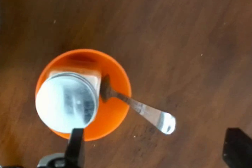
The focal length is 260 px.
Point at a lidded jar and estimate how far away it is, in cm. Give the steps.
Location: (67, 101)
Opposite edges: (37, 94), (98, 99)
Size in pixels = √((98 - 37)² + (99 - 94)²) = 61 px
True size ≈ 4.6 cm
Distance from the camera = focal length · true size / size in pixels = 260 · 4.6 / 61 = 19.6 cm
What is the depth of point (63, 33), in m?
0.28
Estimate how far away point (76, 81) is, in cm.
19.1
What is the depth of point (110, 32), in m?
0.28
